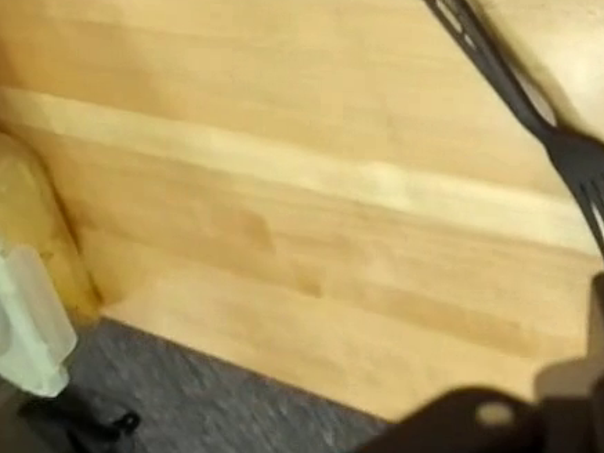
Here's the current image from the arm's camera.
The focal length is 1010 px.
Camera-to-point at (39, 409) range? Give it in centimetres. approximately 415.8cm
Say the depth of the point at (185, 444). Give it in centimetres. approximately 401.9cm
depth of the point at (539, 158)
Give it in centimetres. approximately 36.5cm
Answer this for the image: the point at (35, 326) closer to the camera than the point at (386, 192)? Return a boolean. false
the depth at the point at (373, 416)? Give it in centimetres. approximately 58.8cm
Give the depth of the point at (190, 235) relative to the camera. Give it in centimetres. approximately 57.5cm
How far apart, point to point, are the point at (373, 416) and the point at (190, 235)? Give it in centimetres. approximately 14.7cm
